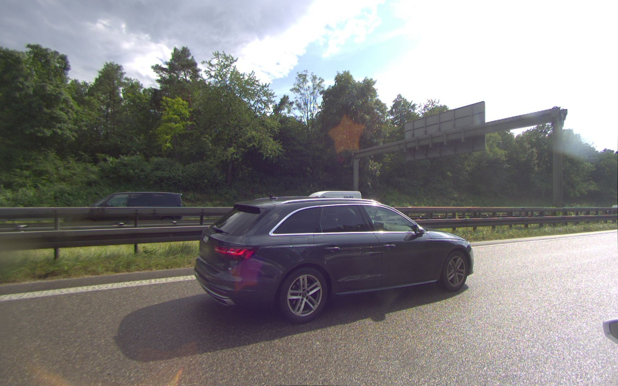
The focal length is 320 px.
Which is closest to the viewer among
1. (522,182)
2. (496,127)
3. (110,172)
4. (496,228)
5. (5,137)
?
(496,228)

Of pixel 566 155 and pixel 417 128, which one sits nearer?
pixel 417 128

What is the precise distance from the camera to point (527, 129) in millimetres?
74138

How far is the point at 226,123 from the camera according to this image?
116 feet

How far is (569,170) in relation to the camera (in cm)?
6921

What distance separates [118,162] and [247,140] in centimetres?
1209

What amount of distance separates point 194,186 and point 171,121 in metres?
7.15

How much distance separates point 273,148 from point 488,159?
1806 inches

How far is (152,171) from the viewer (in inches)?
1193

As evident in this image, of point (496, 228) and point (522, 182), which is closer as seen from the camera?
point (496, 228)

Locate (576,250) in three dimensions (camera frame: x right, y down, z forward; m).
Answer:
(7.62, 1.53, 9.10)

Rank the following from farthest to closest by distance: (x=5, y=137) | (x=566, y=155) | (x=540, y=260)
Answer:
1. (x=566, y=155)
2. (x=5, y=137)
3. (x=540, y=260)

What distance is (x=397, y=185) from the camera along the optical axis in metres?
49.2

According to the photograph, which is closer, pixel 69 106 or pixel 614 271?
pixel 614 271

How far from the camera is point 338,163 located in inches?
1748

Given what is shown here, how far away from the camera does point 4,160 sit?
2581cm

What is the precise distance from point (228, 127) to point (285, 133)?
7.09m

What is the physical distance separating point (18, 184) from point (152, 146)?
52.6 ft

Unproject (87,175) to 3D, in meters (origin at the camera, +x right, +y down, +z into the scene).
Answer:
(-19.99, -1.70, 28.28)

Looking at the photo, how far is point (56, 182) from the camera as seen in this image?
2559 centimetres

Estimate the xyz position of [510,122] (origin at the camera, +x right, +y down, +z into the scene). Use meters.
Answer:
(12.98, -4.61, 20.70)

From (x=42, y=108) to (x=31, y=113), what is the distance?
927 mm

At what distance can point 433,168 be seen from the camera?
181 feet
